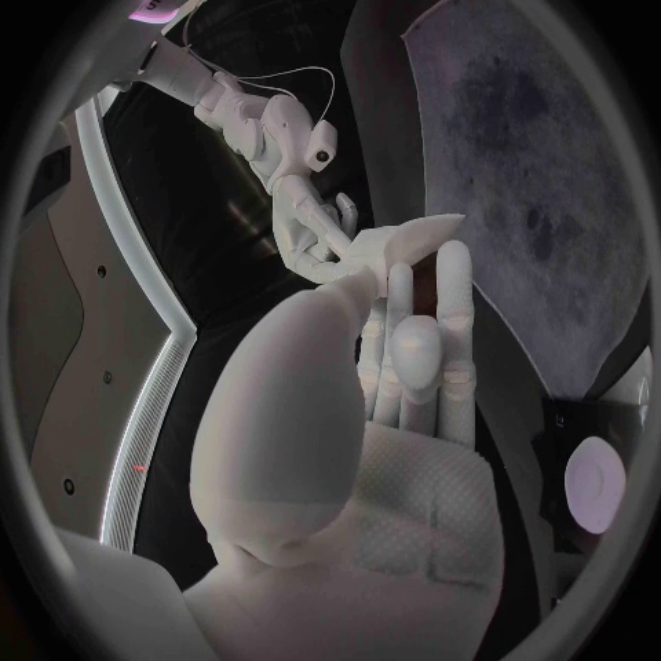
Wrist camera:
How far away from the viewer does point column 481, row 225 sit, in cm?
17.0 cm

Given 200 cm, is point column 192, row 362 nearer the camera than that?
Yes

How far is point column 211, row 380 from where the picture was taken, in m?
0.990 m

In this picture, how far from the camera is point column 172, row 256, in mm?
981 mm

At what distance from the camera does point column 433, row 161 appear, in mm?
215 mm

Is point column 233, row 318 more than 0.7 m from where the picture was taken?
Yes

